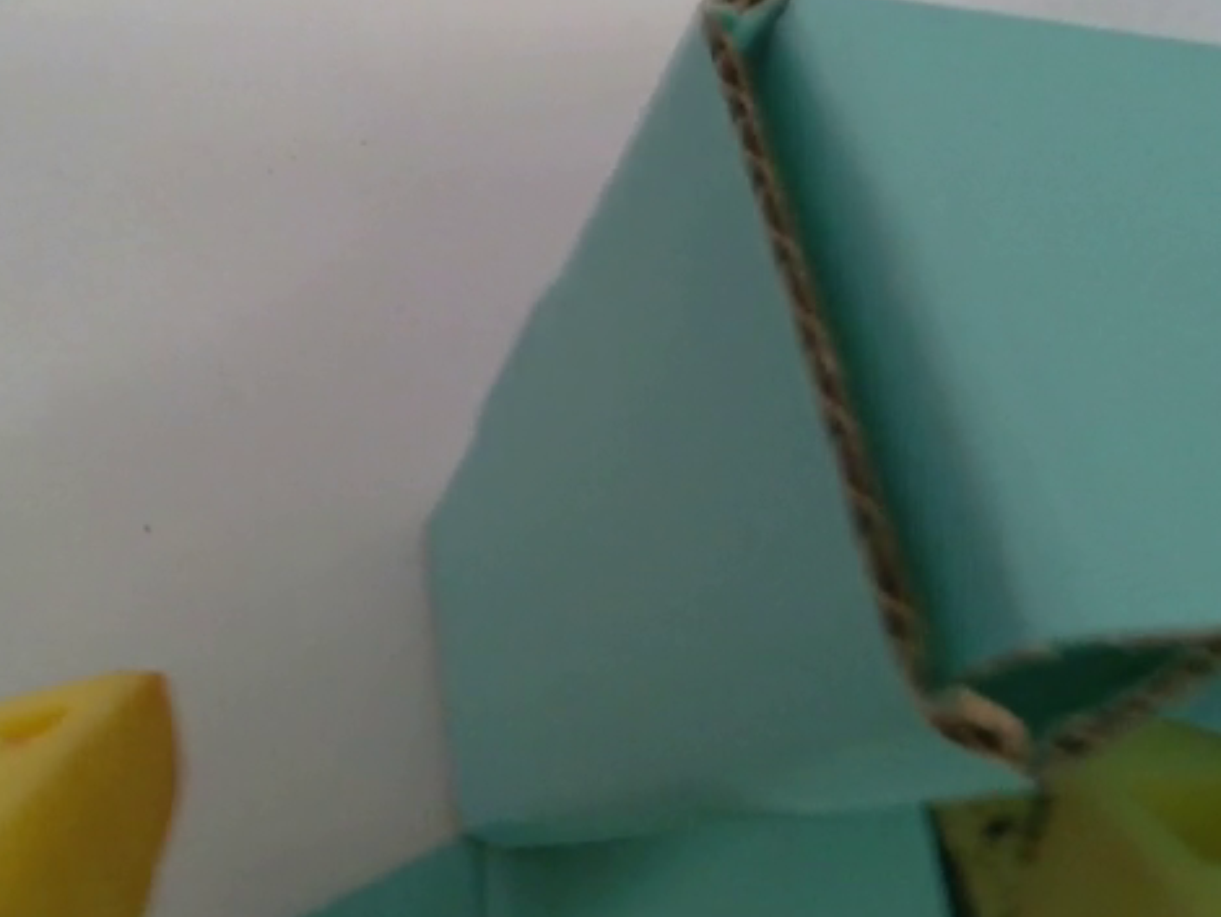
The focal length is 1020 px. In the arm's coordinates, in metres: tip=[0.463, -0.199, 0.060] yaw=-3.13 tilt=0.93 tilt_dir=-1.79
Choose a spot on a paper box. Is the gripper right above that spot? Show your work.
Paper box: pixel (928, 414)
Spot straight below the gripper: (552, 722)
Error right in the image ≈ 0.005 m
Error up in the image ≈ 0.012 m
Image right, in the arm's axes = (cos(yaw), sin(yaw)) = (cos(-3.13), sin(-3.13)) = (-1.000, -0.012)
Image up, in the arm's axes = (-sin(yaw), cos(yaw)) = (0.012, -1.000)
Move = error right × image right + error up × image up = 0.005 × (-1.000, -0.012) + 0.012 × (0.012, -1.000) = (-0.005, -0.012) m
New position = tip + move = (0.463, -0.199) + (-0.005, -0.012) = (0.458, -0.211) m
Length of the move = √((-0.005)² + (-0.012)²) = 0.013 m
Lined up (within 0.02 m)? 0.013 < 0.02, so yes
